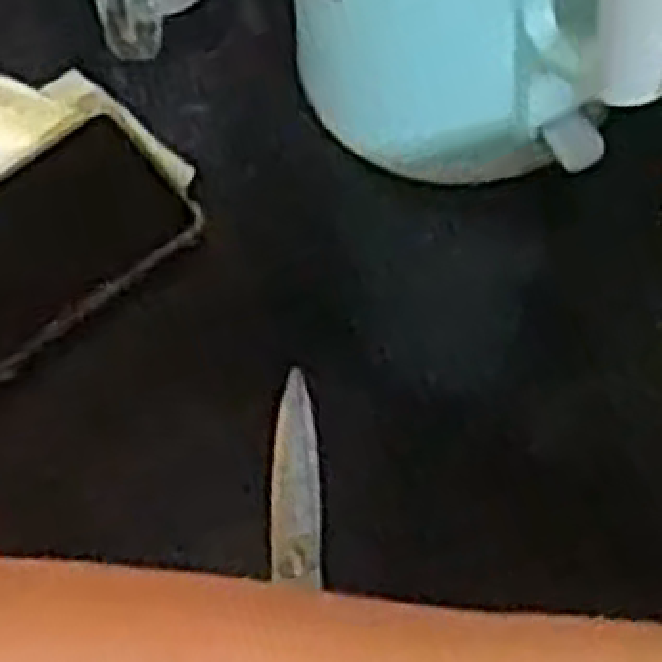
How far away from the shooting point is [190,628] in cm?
32.1

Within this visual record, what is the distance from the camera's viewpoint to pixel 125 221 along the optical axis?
0.614 metres

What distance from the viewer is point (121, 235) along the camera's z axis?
613 millimetres

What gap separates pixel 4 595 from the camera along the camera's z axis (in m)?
0.325

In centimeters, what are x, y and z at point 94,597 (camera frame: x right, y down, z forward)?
(-5.4, 6.1, 32.8)

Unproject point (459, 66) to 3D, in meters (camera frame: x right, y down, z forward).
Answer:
(0.051, -0.105, 0.562)

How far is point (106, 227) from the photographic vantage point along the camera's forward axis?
2.017 ft

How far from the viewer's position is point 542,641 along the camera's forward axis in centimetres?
30.3

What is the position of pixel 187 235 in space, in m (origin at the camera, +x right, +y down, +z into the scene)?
(-0.062, -0.042, 0.616)

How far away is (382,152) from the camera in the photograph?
61.1 cm

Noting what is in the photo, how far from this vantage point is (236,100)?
74.9 centimetres

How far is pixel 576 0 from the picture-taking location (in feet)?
1.637
